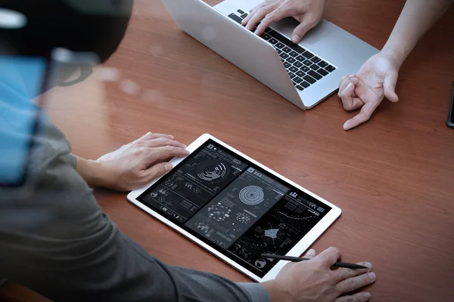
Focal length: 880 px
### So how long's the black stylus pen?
That's around 16cm.

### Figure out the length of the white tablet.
30cm, roughly.

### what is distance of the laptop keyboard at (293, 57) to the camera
Estimated at 161cm.

